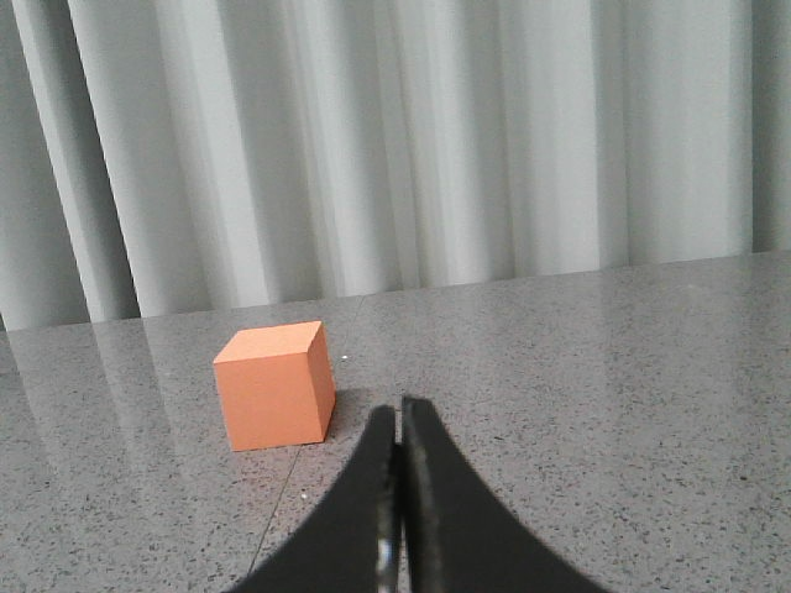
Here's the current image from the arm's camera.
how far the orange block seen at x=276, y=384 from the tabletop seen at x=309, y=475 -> 2.4in
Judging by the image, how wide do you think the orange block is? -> 3.1in
